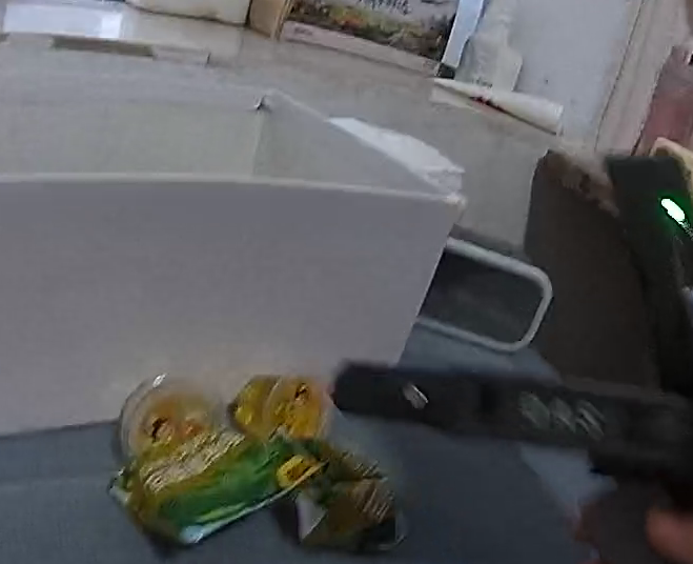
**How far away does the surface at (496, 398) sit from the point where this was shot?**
around 7.3 inches

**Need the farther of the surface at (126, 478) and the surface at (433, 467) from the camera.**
the surface at (433, 467)

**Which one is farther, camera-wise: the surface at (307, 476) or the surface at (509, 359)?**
the surface at (509, 359)

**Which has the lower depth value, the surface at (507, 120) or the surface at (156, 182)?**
the surface at (156, 182)

